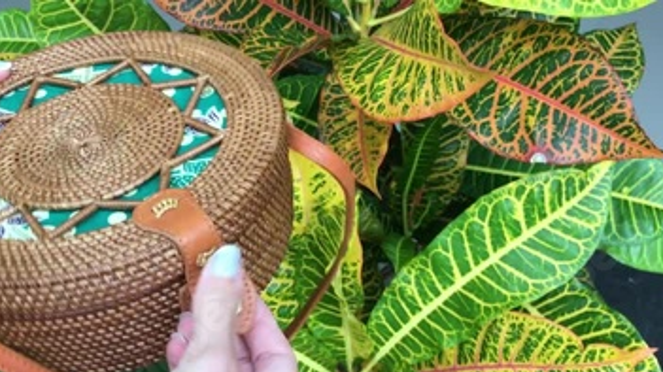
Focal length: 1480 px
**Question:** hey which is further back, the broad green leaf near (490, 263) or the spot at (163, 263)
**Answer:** broad green leaf near (490, 263)

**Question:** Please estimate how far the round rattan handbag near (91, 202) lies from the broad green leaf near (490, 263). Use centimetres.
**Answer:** 21.1

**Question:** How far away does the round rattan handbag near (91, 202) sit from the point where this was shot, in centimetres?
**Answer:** 66.3

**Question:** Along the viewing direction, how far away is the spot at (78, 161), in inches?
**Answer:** 27.0

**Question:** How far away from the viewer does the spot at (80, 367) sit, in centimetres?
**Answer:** 68.7

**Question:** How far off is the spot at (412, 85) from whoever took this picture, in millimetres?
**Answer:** 747

